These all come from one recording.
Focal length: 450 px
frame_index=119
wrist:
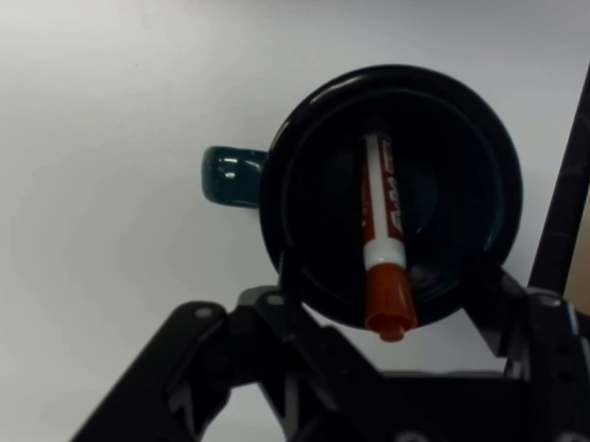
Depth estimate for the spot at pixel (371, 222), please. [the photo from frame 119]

About 7.5 inches

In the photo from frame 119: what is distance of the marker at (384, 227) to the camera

About 7.3 inches

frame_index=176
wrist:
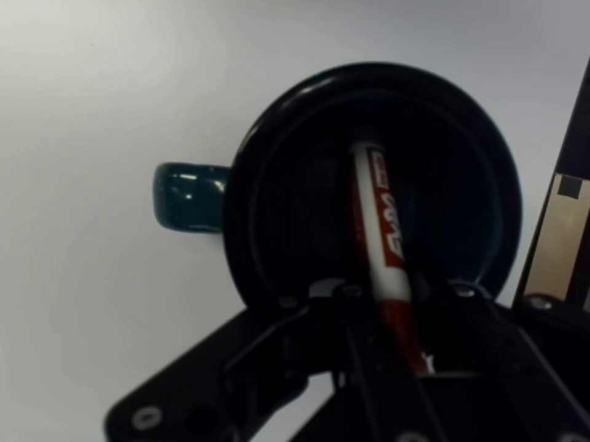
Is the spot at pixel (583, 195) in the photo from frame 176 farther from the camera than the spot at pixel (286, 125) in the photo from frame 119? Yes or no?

Yes

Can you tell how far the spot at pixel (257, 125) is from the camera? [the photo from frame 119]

About 10.2 inches

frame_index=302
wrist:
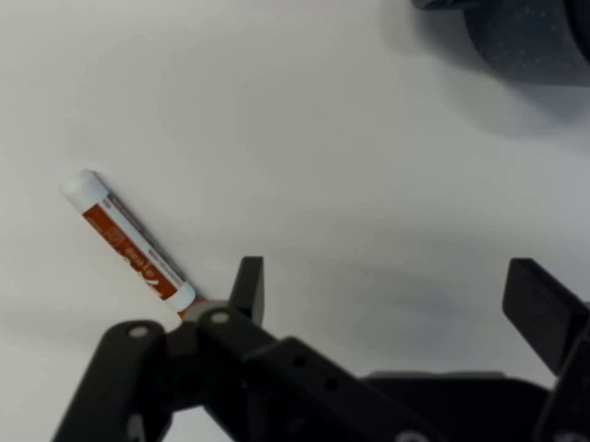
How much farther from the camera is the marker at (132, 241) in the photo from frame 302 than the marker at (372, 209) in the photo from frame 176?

3.6 inches

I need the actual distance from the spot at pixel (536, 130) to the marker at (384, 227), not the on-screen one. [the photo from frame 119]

About 5.4 inches

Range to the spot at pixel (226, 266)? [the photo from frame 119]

About 10.7 inches

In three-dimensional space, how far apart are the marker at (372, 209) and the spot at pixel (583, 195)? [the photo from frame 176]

About 44.5 inches

